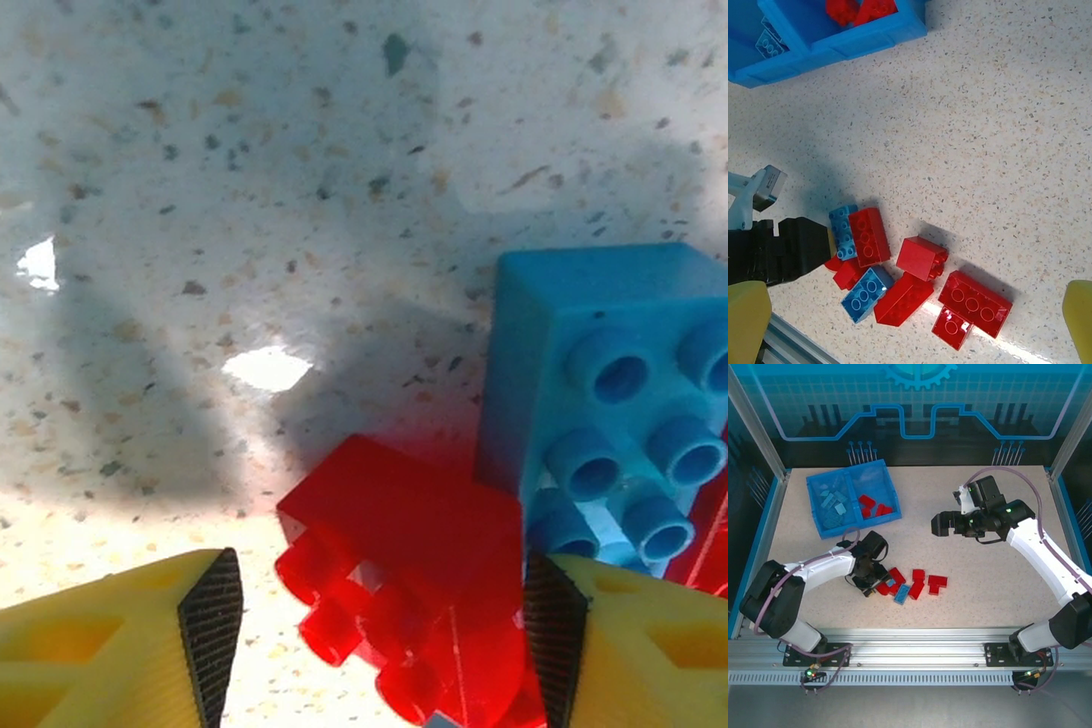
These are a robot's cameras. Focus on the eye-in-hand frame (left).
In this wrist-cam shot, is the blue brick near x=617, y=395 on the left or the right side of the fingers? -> right
